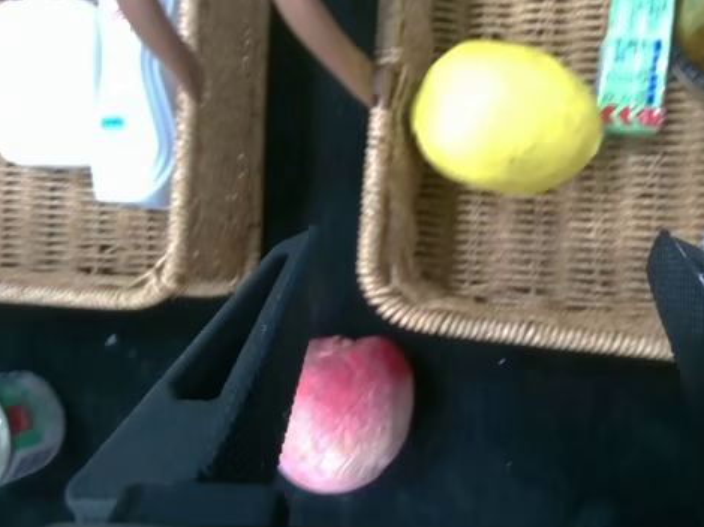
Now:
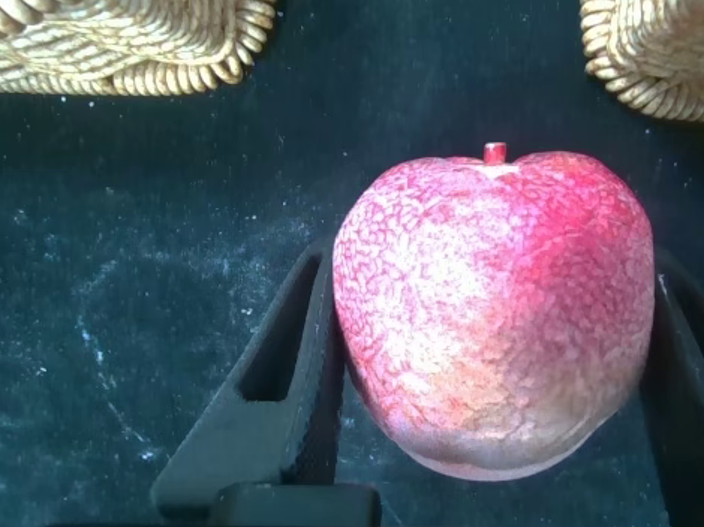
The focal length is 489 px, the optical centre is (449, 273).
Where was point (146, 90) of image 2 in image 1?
[199, 294]
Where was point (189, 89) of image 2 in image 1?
[219, 294]
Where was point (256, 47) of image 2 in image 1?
[251, 276]
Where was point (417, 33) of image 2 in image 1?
[324, 272]
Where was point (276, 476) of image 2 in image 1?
on the gripper
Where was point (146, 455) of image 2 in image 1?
hidden
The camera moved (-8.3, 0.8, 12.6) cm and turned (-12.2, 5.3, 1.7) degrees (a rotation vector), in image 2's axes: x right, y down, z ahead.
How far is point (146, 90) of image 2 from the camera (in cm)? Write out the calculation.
In image 1: (199, 294)
Lens distortion: small
Corrected for the turn = (199, 294) rotated by (12.2, -5.3, -1.7) degrees = (134, 196)
Parallax in y = 196 − 90 = 106 px
Pixels from centre = 196 − 273 = -77 px
Depth = (focal length × move down − pixels from centre × move ahead) / parallax = (489 × 0.8 − (-77) × 12.6) / 106 = (391.2 − (-970.2)) / 106 = 1361.4 / 106 = 12.8 cm
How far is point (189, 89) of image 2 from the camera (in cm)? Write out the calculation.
In image 1: (219, 294)
Lens distortion: small
Corrected for the turn = (219, 294) rotated by (12.2, -5.3, -1.7) degrees = (157, 195)
Parallax in y = 195 − 89 = 106 px
Pixels from centre = 195 − 273 = -78 px
Depth = (focal length × move down − pixels from centre × move ahead) / parallax = (489 × 0.8 − (-78) × 12.6) / 106 = (391.2 − (-982.8)) / 106 = 1374 / 106 = 13.0 cm
